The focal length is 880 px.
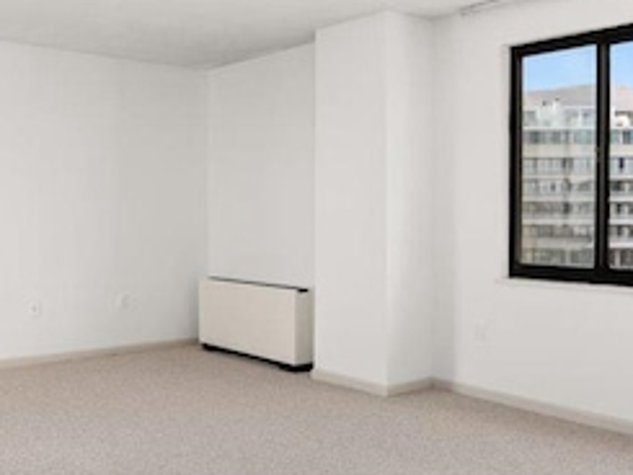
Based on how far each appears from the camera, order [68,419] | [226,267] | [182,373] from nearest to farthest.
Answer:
[68,419] → [182,373] → [226,267]

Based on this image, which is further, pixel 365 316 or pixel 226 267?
pixel 226 267

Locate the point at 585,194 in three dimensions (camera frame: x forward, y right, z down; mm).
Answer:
(5585, 1674, -269)

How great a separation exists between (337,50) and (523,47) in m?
1.32

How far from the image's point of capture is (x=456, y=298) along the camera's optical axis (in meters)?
6.17

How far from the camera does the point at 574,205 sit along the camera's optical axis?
18.5ft

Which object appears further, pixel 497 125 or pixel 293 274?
pixel 293 274

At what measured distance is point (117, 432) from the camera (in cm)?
504

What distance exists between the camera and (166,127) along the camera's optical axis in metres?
8.01

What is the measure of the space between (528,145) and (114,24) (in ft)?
9.94

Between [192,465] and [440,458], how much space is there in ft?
4.18

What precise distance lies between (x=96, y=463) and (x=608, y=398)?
9.62 ft

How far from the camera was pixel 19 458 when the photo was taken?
4.50 metres

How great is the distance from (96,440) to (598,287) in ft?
10.0

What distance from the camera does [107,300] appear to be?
25.0 feet

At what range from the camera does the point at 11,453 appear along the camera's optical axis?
4.59 meters

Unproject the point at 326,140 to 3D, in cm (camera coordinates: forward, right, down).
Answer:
(644, 7, -71)

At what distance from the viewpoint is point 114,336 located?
7706 mm

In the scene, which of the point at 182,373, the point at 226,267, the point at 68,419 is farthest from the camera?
the point at 226,267

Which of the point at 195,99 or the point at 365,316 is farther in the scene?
the point at 195,99

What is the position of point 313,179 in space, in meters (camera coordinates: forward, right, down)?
(7.21, -0.03, -0.48)

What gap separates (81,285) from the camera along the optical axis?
7.46 meters

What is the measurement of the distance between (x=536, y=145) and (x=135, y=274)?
375 centimetres
